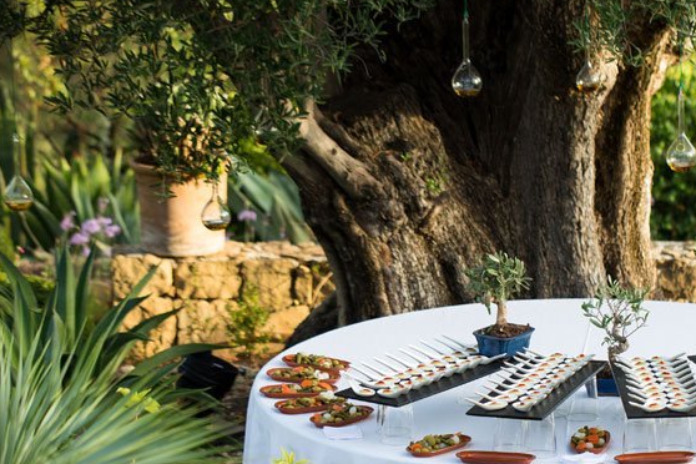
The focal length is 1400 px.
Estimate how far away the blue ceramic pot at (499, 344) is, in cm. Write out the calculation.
Edge pixels: (473, 335), (532, 334)
True size ≈ 20.1 cm
Size in the image = √((532 - 473)² + (335 - 334)²) = 59 px
Distance = focal length × true size / size in the image = 1400 × 20.1 / 59 = 476.9 cm
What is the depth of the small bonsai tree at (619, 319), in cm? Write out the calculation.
Edge pixels: (646, 292), (602, 343)
True size ≈ 21.8 cm
Size in the image = √((646 - 602)² + (343 - 292)²) = 67 px
Distance = focal length × true size / size in the image = 1400 × 21.8 / 67 = 455.5 cm
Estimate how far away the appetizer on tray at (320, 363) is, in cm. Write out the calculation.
Edge pixels: (281, 357), (349, 367)
True size ≈ 24.0 cm
Size in the image = √((349 - 281)² + (367 - 357)²) = 69 px
Distance = focal length × true size / size in the image = 1400 × 24.0 / 69 = 487.0 cm
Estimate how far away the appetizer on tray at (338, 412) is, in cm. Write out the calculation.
Edge pixels: (311, 422), (371, 407)
True size ≈ 18.9 cm
Size in the image = √((371 - 311)² + (422 - 407)²) = 62 px
Distance = focal length × true size / size in the image = 1400 × 18.9 / 62 = 426.8 cm
